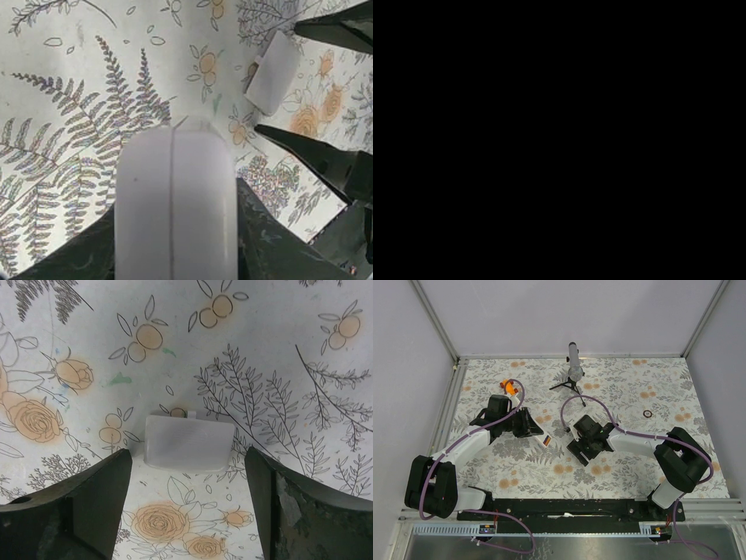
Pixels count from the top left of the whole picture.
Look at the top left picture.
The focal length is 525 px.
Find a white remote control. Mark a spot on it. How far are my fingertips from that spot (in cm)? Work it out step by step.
Where the fingertips would meet: pixel (193, 188), depth ≈ 14.9 cm
White remote control: pixel (176, 190), depth ≈ 6.7 cm
Forward = object depth - fingertip depth = 6.7 - 14.9 = -8.2 cm
Right of the fingertips ≈ -0.1 cm
Down from the fingertips ≈ -1.0 cm
Total distance = sqrt(forward^2 + right^2 + down^2) = sqrt((-8.2)^2 + (-0.1)^2 + (-1.0)^2) = 8.3 cm
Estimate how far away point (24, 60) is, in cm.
21.5
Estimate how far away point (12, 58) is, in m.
0.211
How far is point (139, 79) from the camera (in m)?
0.263
